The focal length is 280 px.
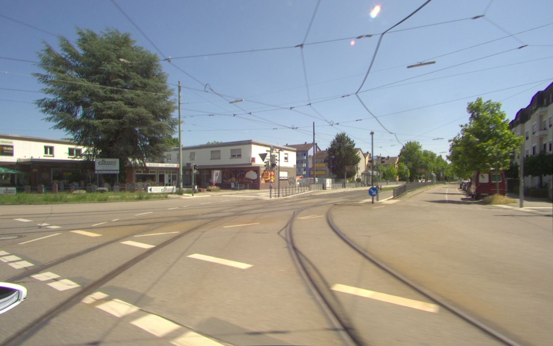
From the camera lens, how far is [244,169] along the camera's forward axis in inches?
1746

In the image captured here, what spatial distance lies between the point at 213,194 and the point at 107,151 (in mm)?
13658

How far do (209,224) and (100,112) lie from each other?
2689 centimetres

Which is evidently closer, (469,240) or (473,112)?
(469,240)

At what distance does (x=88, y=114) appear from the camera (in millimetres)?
33008

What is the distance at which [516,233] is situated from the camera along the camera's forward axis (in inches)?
332

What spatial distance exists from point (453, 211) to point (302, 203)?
8597 mm

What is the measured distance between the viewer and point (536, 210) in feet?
49.0

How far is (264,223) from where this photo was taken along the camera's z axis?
997 centimetres

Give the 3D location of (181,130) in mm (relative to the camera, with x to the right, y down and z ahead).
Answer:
(-10163, -4954, 30273)

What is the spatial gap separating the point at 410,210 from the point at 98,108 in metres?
30.2

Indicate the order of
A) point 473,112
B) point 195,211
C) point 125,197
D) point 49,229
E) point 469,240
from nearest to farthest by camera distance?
1. point 469,240
2. point 49,229
3. point 195,211
4. point 473,112
5. point 125,197

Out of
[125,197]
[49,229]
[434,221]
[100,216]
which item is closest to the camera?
[49,229]

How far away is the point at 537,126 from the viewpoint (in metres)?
37.0

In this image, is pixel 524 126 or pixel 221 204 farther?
pixel 524 126

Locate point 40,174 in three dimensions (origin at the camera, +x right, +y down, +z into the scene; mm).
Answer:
(-29614, -442, 35402)

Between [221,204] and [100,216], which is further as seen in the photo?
[221,204]

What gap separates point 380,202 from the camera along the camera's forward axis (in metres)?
19.6

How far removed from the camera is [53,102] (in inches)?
1164

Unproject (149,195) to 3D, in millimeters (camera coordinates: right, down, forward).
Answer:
(-11449, 1437, 25404)

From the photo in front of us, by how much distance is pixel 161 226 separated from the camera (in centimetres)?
937

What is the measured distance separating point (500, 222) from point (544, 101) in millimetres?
38139

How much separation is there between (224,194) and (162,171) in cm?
1938
